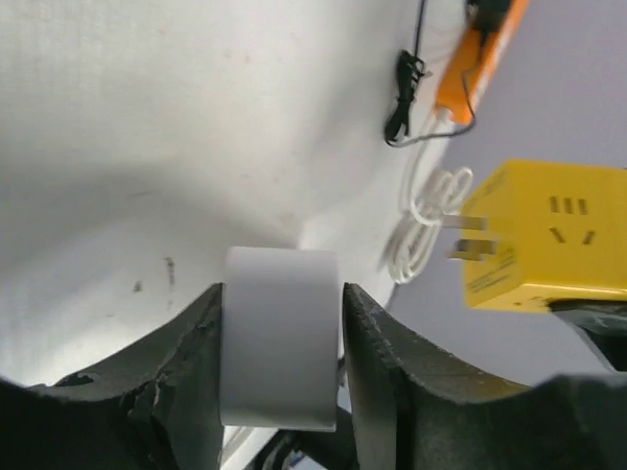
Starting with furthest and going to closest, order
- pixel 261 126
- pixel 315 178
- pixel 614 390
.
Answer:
pixel 315 178
pixel 261 126
pixel 614 390

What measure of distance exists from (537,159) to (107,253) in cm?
61.0

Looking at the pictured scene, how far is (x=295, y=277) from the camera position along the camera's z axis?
0.403ft

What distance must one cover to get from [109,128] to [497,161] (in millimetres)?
610

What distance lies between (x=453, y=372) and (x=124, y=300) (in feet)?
0.346

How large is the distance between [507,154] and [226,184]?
0.551 metres

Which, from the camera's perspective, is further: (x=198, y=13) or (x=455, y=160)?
(x=455, y=160)

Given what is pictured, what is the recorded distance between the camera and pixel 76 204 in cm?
11.0

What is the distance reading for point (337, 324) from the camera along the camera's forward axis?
0.120 meters

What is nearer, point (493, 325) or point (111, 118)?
point (111, 118)

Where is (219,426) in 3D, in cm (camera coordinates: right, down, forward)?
(-2.4, 5.0, 11.6)

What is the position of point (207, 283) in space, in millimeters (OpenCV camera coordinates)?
(-44, 20, 186)

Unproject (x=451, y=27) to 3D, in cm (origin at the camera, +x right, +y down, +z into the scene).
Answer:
(11.8, -17.7, 39.1)

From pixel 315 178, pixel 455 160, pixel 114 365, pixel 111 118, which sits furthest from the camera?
pixel 455 160

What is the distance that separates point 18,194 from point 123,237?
0.124 feet

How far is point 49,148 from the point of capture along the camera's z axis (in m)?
0.097

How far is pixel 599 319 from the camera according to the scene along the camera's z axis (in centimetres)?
23.4

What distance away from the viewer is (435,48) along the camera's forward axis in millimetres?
367

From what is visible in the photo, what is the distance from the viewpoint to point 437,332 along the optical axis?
0.751m

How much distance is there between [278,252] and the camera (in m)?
0.129

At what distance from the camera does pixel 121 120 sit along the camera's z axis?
0.112 m

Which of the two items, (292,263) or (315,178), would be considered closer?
(292,263)

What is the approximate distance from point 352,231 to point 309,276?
253mm
